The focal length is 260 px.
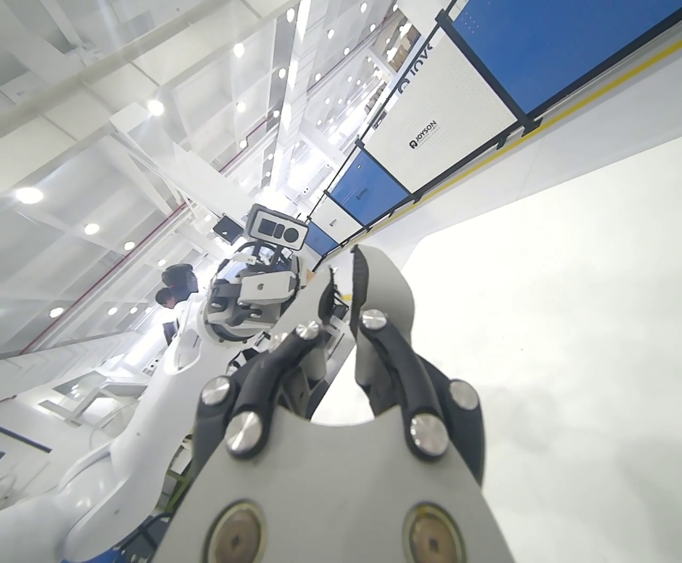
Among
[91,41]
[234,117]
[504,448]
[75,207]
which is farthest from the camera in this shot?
[234,117]

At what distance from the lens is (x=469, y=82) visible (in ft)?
6.34

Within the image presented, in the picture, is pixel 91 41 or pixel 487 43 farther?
pixel 91 41

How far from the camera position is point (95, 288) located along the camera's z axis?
4.80 meters

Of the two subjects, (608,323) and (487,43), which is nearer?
(608,323)

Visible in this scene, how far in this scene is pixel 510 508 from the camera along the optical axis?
0.20 m

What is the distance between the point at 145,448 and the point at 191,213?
235.20 inches

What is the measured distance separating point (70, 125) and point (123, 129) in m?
0.47

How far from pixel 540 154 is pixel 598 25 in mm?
710

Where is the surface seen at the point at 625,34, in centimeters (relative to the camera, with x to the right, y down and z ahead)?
(162.0, -135.3, 137.5)

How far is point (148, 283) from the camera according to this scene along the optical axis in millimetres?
5450

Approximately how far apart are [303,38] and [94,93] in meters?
3.56

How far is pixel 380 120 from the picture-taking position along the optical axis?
2.62 m

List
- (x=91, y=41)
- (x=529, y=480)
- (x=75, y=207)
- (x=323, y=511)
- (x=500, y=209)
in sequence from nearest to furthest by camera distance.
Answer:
1. (x=323, y=511)
2. (x=529, y=480)
3. (x=500, y=209)
4. (x=91, y=41)
5. (x=75, y=207)

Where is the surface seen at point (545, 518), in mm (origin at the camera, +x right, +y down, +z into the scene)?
(153, 191, 182)

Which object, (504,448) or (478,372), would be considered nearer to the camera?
(504,448)

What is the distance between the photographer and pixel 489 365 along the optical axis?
0.30 metres

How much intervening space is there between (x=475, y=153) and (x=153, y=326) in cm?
690.2

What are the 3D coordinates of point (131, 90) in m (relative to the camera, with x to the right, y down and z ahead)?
(-2.740, -2.267, 3.035)

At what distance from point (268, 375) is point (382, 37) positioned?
23.957 feet

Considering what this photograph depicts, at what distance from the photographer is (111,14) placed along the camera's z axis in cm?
261.1

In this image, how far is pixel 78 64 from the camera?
104.17 inches

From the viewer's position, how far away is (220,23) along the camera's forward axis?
3.52 metres
